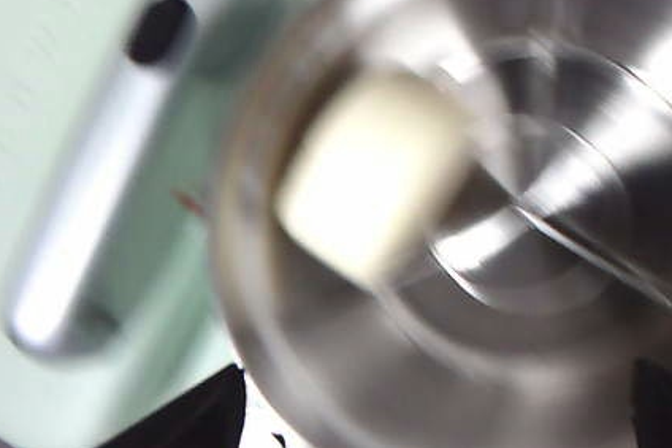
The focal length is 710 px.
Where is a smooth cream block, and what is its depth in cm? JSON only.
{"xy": [379, 165], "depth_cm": 18.2}
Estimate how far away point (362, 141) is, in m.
0.182
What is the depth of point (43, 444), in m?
0.257
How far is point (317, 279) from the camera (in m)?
0.205
